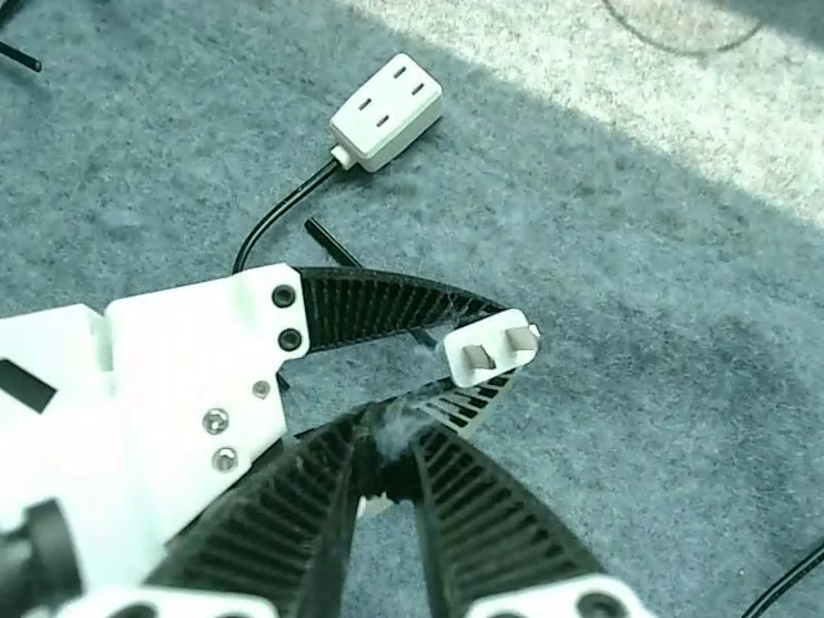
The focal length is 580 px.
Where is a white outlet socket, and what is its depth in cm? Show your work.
Pixel: (388, 112)
Edge pixels: (338, 158), (429, 75)
Apparent size = √((429 − 338)² + (158 − 75)²) = 123 px
Actual size ≈ 5.7 cm
Depth = focal length × actual size / apparent size = 580 × 5.7 / 123 = 26.9 cm
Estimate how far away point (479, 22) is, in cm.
29.4
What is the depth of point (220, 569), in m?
0.081
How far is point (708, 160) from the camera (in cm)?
28.6
